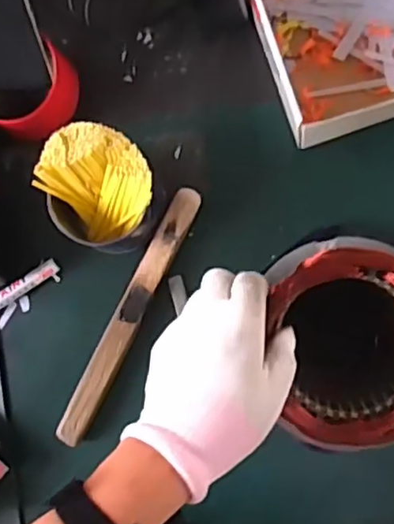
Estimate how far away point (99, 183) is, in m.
0.544
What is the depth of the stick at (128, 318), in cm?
62.4
